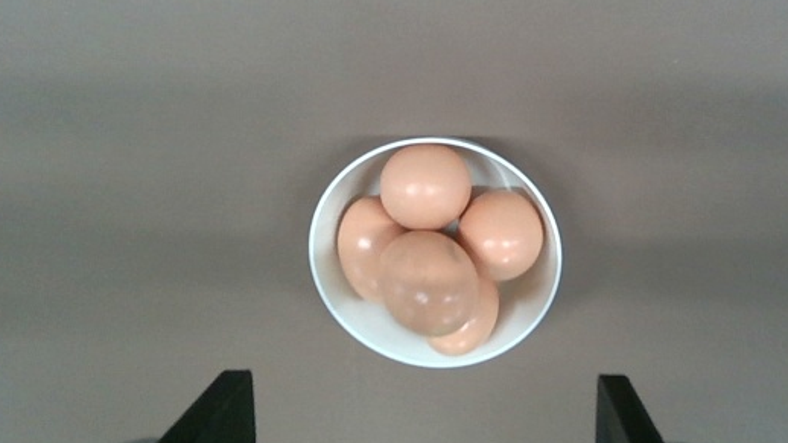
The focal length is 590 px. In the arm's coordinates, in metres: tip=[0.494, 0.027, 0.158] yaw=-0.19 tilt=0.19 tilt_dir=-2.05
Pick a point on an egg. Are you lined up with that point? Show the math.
Egg: pixel (426, 186)
Where the gripper would land: (454, 246)
Error right in the image ~ -0.013 m
Error up in the image ~ 0.023 m
Image right, in the arm's axes = (cos(yaw), sin(yaw)) = (cos(-0.19), sin(-0.19)) = (0.982, -0.189)
Image up, in the arm's axes = (-sin(yaw), cos(yaw)) = (0.189, 0.982)
Move = error right * image right + error up * image up = -0.013 * (0.982, -0.189) + 0.023 * (0.189, 0.982) = (-0.008, 0.025) m
New position = tip + move = (0.494, 0.027) + (-0.008, 0.025) = (0.486, 0.052) m
Distance to move = sqrt((-0.008)**2 + 0.025**2) = 0.026 m
Lined up (within 0.02 m)? 0.026 >= 0.02, so no
